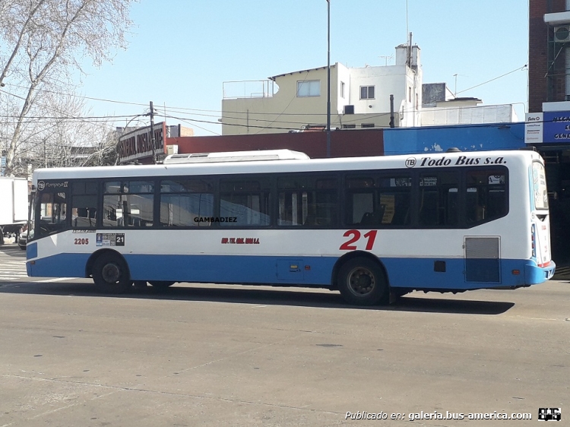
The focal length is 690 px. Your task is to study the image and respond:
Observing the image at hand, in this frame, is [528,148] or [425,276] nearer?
[425,276]

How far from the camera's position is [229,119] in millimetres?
56281

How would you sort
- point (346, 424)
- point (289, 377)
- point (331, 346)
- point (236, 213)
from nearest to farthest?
point (346, 424) → point (289, 377) → point (331, 346) → point (236, 213)

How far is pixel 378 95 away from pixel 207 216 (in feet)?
142

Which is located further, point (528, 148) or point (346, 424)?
point (528, 148)

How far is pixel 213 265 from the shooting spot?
14898mm

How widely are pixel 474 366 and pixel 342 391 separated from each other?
6.45ft

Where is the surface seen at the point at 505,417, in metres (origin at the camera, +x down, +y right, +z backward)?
(1.80, 1.95, -6.12)

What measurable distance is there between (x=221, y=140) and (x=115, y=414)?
88.4 ft

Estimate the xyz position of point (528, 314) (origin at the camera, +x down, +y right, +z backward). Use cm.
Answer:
(181, 434, -1238)

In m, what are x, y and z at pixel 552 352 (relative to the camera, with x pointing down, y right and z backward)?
(1.79, 3.46, -8.98)

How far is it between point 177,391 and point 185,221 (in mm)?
8322

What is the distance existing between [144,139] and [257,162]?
2257cm

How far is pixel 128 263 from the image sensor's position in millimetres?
15789

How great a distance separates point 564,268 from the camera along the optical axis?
23.1 metres

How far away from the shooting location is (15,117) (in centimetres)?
4166

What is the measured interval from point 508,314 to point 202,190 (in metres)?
6.75

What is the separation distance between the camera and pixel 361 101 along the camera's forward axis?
2240 inches

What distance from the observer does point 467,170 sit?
12.8m

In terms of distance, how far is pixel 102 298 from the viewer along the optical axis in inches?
602

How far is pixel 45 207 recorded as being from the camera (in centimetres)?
1675

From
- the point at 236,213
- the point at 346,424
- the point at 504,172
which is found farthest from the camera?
the point at 236,213

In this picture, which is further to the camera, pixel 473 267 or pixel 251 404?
pixel 473 267
